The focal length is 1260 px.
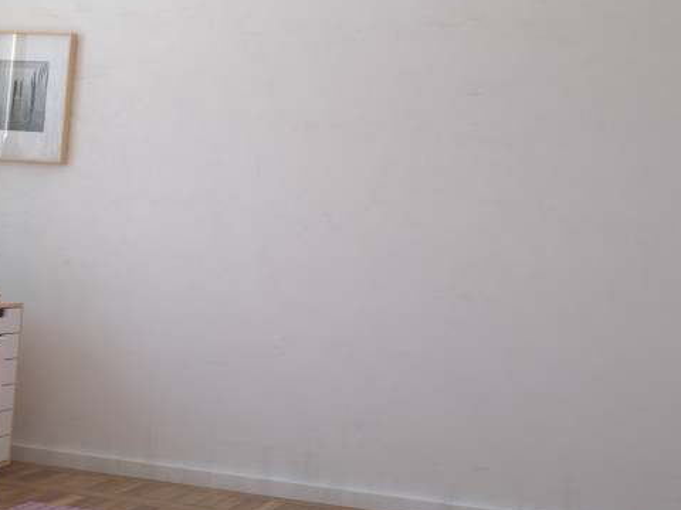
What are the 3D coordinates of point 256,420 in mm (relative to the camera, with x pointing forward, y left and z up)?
(4781, 320, -622)

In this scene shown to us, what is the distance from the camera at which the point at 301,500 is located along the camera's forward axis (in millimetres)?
4708

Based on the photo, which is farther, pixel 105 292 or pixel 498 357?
pixel 105 292

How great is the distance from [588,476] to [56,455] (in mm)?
2049

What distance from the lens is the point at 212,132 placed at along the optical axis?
4842 millimetres

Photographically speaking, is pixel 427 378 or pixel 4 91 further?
pixel 4 91

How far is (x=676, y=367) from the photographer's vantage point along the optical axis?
14.4ft

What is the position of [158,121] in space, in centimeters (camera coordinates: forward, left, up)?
(490, 72, 53)

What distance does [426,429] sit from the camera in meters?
4.61

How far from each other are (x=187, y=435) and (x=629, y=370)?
167 cm

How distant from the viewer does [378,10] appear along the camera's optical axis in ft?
15.4

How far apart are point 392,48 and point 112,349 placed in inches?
62.9

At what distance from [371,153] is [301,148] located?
0.27 meters

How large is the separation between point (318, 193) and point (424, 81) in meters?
0.58

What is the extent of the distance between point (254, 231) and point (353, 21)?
0.88 meters

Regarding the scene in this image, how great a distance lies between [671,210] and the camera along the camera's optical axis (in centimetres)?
440

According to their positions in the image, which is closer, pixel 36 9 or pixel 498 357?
pixel 498 357

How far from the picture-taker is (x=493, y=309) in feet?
14.9

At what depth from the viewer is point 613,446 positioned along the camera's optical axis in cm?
444

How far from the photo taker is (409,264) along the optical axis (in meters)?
4.63

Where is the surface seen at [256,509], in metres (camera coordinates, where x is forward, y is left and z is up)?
(4.50, 0.30, -0.90)
